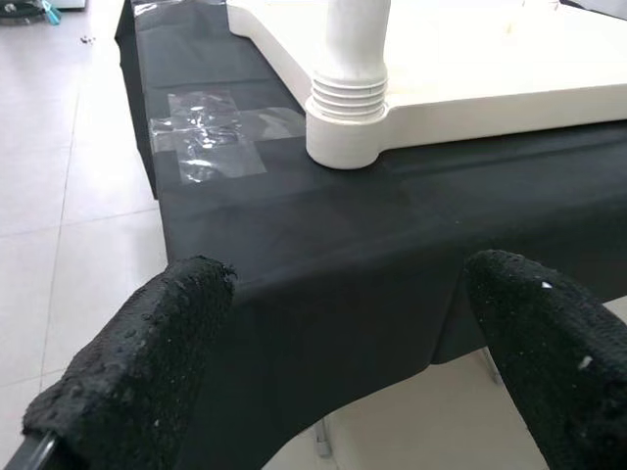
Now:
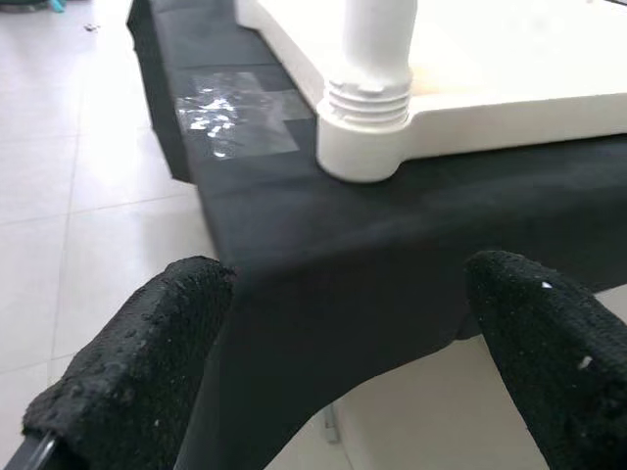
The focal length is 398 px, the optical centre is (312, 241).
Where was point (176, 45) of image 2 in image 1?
[155, 64]
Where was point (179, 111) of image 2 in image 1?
[152, 133]
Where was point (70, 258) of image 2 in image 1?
[61, 271]
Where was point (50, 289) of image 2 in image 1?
[41, 303]
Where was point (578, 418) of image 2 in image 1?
on the gripper
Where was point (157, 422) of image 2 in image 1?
on the gripper
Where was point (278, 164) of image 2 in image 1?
[245, 186]
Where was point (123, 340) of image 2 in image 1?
on the gripper
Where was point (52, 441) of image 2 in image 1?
on the gripper
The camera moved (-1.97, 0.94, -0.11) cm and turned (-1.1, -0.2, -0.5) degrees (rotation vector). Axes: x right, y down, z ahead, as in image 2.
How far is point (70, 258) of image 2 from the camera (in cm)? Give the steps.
Match in image 1: (61, 271)
Lens distortion: small
With the camera's turn undone = (61, 271) rotated by (1.1, 0.2, 0.5) degrees = (63, 261)
Parallax in x = 63 - 70 = -7 px, too small to triangulate
Depth ~ 122.0 cm
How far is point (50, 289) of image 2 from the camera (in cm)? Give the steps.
Match in image 1: (41, 303)
Lens distortion: small
With the camera's turn undone = (41, 303) rotated by (1.1, 0.2, 0.5) degrees = (43, 293)
Parallax in x = 43 - 50 = -7 px, too small to triangulate
Depth ~ 112.7 cm
